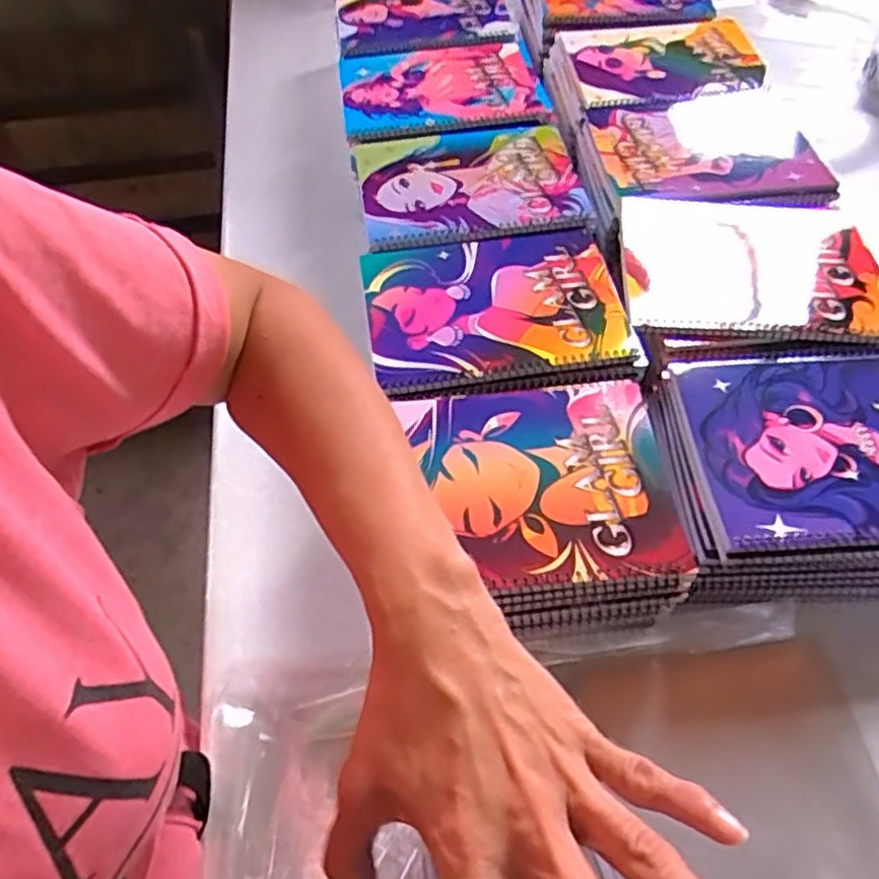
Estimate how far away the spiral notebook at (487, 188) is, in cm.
64.0
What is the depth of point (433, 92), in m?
0.726
